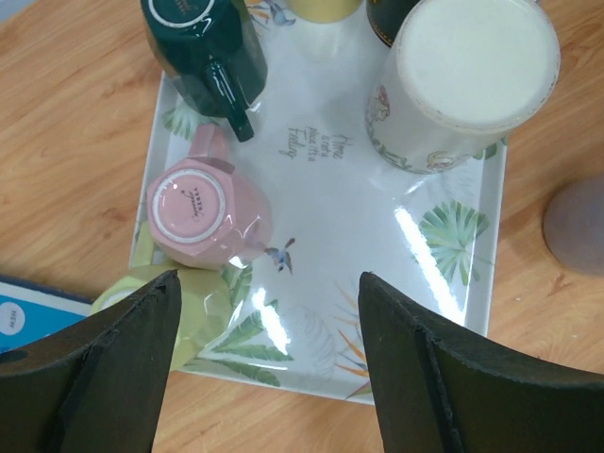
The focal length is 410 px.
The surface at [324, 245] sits 362 millimetres from the camera.
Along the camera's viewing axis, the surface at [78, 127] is 382 millimetres out.
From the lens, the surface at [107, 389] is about 76 millimetres away.
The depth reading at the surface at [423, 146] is 299 millimetres.
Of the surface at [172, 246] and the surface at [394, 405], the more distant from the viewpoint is the surface at [172, 246].
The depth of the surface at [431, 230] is 363 millimetres.
